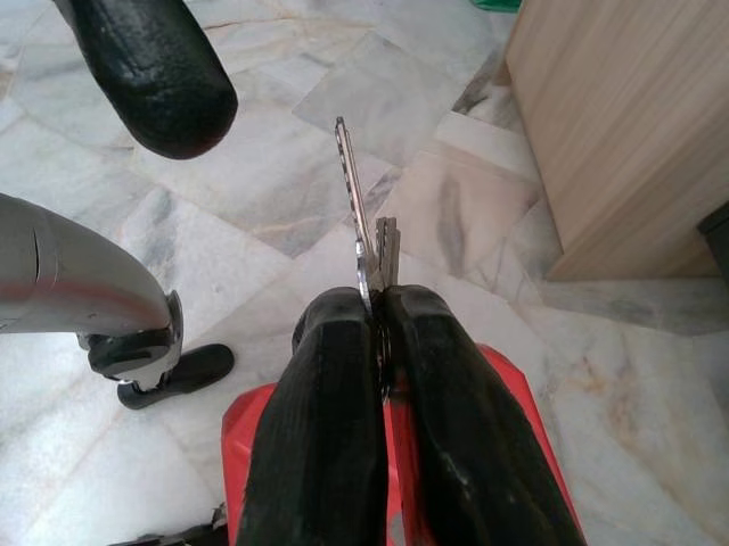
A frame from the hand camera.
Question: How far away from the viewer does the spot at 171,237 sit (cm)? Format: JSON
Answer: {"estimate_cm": 89.3}

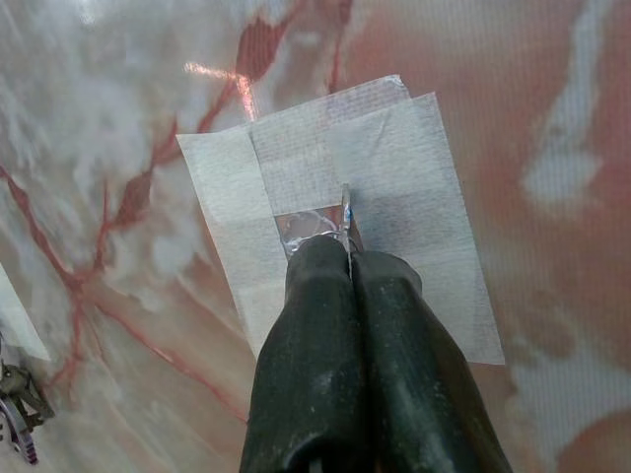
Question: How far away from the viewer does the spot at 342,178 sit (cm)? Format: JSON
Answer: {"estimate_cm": 13.1}

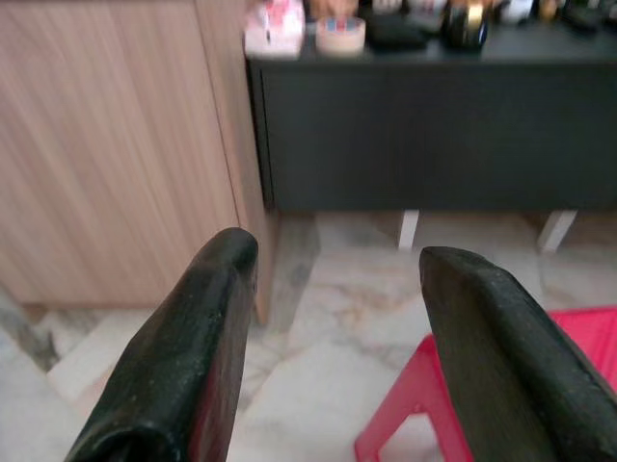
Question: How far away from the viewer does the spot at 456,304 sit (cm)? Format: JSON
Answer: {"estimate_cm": 8.1}

